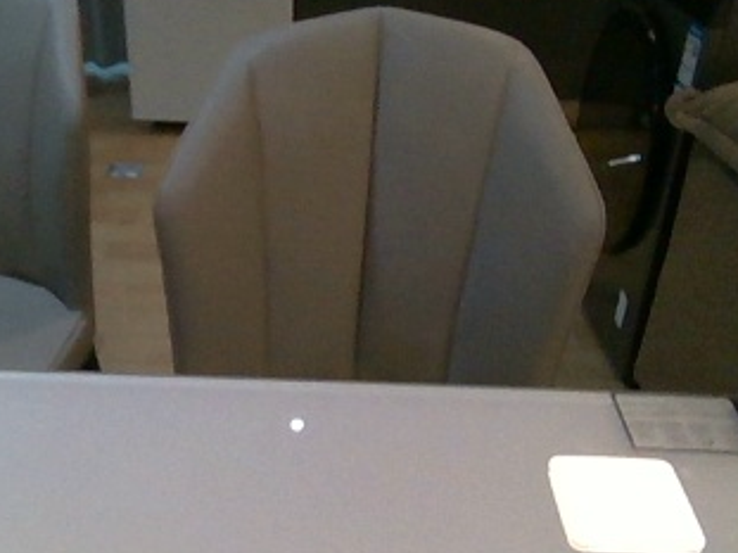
What's the camera depth reading for the spot at pixel column 323, row 544? Give it in mm.
Approx. 615 mm
Of the two, the spot at pixel column 369, row 549 and the spot at pixel column 364, row 96, which is closest to the camera?
The spot at pixel column 369, row 549
Measured from the camera, is the spot at pixel column 51, row 207 farther than the spot at pixel column 471, row 352?
Yep
Guess how far the spot at pixel column 262, row 148 is from the lens. Give it in mm.
Approx. 1067 mm
From where this photo was taken, how far away is the spot at pixel column 501, row 103? Give it in mm.
Approx. 1068 mm
